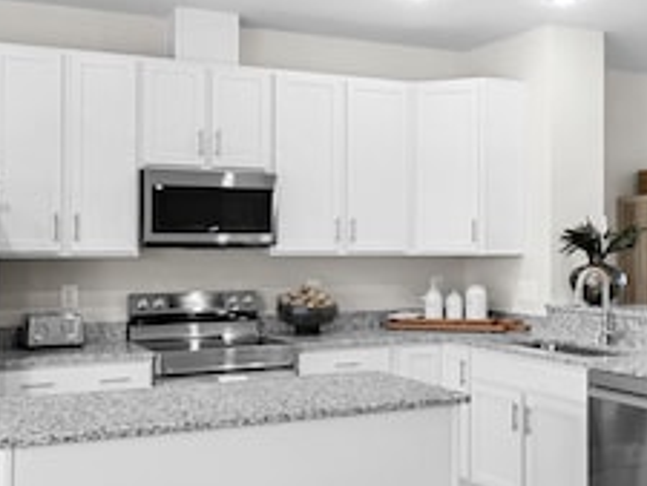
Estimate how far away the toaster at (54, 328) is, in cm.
439.5
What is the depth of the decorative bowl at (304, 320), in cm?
496.3
